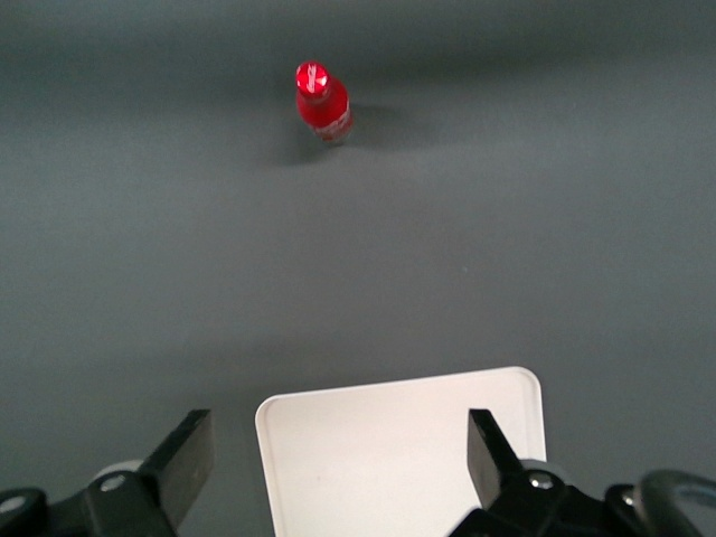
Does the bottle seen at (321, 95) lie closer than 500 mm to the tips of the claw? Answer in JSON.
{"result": true}
